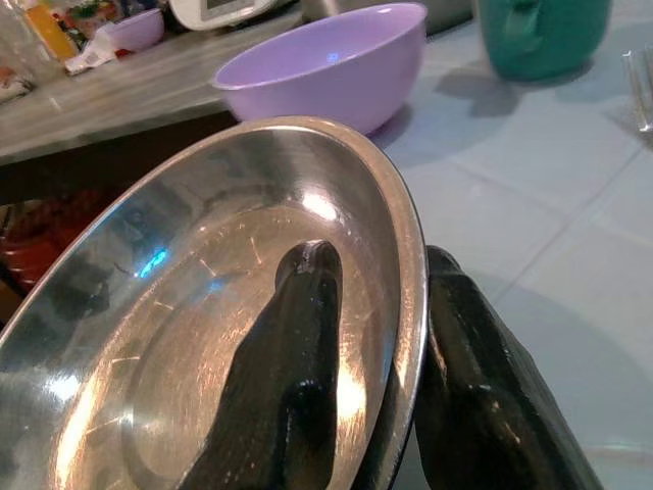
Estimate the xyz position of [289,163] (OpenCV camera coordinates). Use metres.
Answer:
(-0.013, -0.028, 0.154)

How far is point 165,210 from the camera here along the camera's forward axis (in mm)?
183

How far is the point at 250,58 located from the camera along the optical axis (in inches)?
12.18

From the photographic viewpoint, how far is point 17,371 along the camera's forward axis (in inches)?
6.21

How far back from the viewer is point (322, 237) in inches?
5.91

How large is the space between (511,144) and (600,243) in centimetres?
8.3

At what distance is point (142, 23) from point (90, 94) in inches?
11.21

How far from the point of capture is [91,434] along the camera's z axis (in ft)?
0.508

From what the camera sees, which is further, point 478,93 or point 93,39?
point 93,39

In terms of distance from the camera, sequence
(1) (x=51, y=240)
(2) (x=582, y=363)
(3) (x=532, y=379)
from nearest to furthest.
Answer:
(3) (x=532, y=379) → (2) (x=582, y=363) → (1) (x=51, y=240)

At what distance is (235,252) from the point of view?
17.7cm

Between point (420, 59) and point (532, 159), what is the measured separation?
9.7 centimetres

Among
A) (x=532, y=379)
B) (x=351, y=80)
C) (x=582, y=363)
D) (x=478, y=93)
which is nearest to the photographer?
(x=532, y=379)

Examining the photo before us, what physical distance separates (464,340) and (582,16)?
251mm

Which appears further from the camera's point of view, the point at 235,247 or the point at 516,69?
the point at 516,69

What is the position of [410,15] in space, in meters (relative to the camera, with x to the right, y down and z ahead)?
(0.053, -0.139, 0.259)

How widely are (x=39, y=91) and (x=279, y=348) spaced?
45.74 inches

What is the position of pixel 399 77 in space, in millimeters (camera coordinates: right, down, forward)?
(42, -93, 238)

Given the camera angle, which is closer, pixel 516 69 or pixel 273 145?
pixel 273 145

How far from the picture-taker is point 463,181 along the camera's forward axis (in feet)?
0.673

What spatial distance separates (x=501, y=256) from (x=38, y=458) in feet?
0.612

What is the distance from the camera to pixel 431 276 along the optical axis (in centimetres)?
7.8

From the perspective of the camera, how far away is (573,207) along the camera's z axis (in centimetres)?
17.2
